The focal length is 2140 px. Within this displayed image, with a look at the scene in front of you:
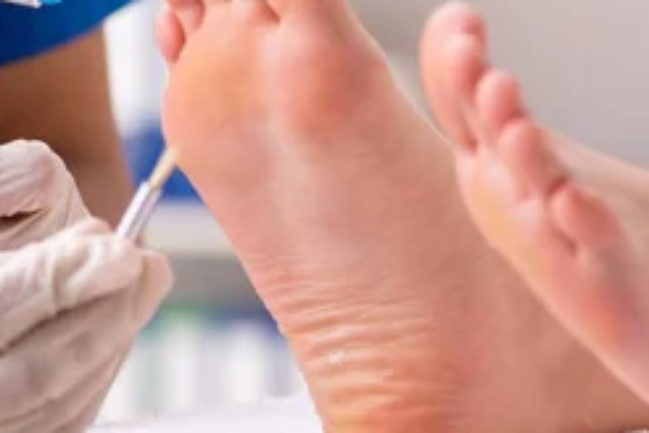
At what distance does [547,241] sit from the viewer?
655mm

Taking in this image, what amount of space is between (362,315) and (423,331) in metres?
0.03

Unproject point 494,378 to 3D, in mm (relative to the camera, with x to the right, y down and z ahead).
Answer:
(65, 62, 817)

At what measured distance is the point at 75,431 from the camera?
0.74m

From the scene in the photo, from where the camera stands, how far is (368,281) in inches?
32.3

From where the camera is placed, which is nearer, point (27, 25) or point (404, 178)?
point (404, 178)

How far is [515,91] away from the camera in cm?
66

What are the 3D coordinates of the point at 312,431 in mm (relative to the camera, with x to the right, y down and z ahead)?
(-5, 90, 894)

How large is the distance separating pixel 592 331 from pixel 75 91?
2.22ft

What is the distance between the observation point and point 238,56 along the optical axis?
817mm

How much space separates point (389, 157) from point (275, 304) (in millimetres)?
85

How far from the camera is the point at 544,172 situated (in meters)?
0.65

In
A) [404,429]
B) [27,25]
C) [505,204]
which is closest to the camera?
[505,204]

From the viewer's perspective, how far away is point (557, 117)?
3.32m

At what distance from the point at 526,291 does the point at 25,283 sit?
237mm

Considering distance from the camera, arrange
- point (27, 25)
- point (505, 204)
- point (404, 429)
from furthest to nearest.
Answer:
point (27, 25) > point (404, 429) > point (505, 204)

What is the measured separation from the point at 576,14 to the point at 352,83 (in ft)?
8.34

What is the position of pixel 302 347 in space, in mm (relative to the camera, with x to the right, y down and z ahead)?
(-9, 51, 836)

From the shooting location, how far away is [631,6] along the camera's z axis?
10.8 ft

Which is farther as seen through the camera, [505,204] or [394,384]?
[394,384]

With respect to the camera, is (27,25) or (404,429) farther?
(27,25)

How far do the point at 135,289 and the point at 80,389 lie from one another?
0.04 meters

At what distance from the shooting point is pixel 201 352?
3.00 metres
